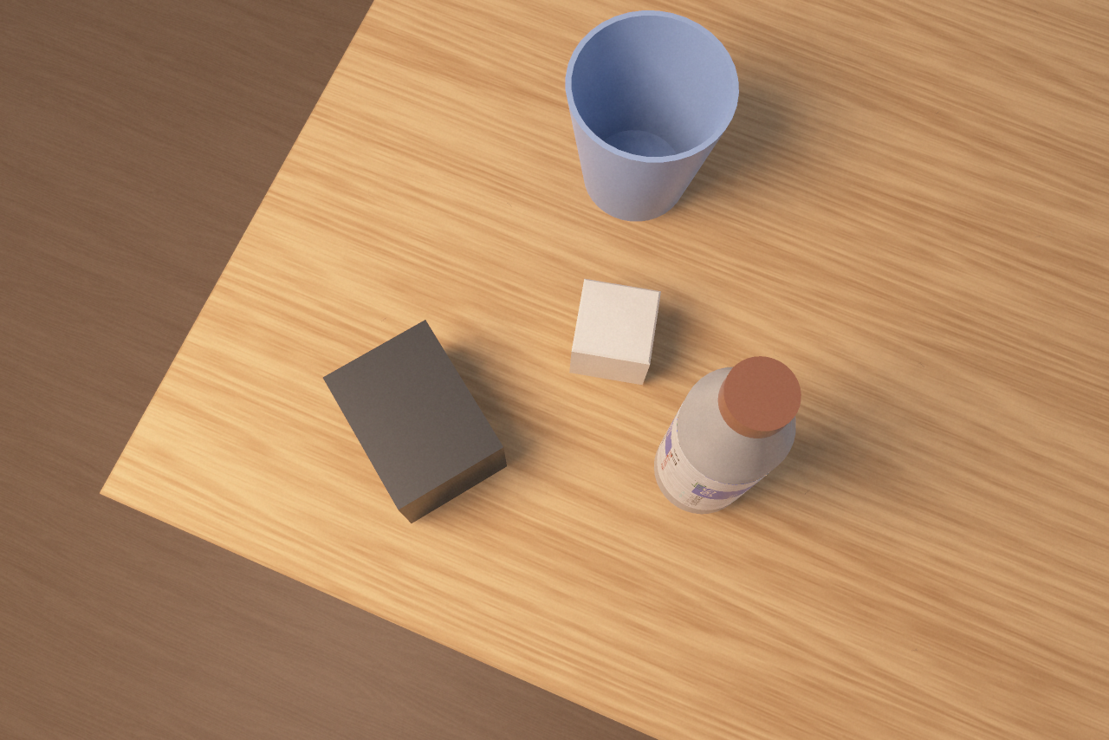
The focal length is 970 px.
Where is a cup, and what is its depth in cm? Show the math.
Position in the image: (647, 108)
Edges: (586, 185), (695, 22)
Size in pixels = √((695 − 586)² + (185 − 22)²) = 196 px
Real size ≈ 10.2 cm
Depth = focal length × real size / size in pixels = 970 × 10.2 / 196 = 50.5 cm
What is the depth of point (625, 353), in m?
0.498
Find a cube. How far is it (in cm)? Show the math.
Position in the image: (614, 332)
Edges: (607, 378), (622, 285)
Size in pixels = √((622 − 607)² + (378 − 285)²) = 94 px
Real size ≈ 5.1 cm
Depth = focal length × real size / size in pixels = 970 × 5.1 / 94 = 52.6 cm
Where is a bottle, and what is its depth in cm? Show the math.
Position in the image: (728, 434)
Edges: (688, 393), (767, 473)
Size in pixels = √((767 − 688)² + (473 − 393)²) = 112 px
Real size ≈ 4.7 cm
Depth = focal length × real size / size in pixels = 970 × 4.7 / 112 = 40.7 cm
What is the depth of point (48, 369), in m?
1.236
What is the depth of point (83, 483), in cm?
119.5
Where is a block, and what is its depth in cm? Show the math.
Position in the image: (417, 421)
Edges: (376, 347), (459, 494)
Size in pixels = √((459 − 376)² + (494 − 347)²) = 169 px
Real size ≈ 8.6 cm
Depth = focal length × real size / size in pixels = 970 × 8.6 / 169 = 49.4 cm
